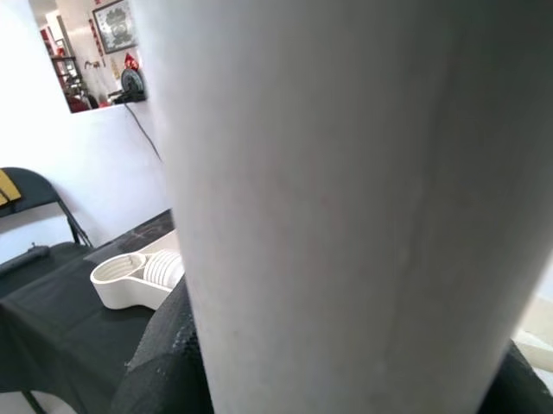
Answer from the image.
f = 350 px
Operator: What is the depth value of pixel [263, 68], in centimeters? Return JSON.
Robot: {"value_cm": 4.5}
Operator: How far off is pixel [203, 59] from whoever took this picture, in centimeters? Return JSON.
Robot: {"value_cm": 4.7}
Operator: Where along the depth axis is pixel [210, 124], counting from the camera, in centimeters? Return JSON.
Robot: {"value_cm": 4.9}
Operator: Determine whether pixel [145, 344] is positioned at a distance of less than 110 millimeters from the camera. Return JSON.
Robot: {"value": true}
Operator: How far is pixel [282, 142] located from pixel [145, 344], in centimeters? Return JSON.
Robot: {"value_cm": 4.5}
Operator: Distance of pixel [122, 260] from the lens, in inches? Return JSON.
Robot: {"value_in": 16.0}
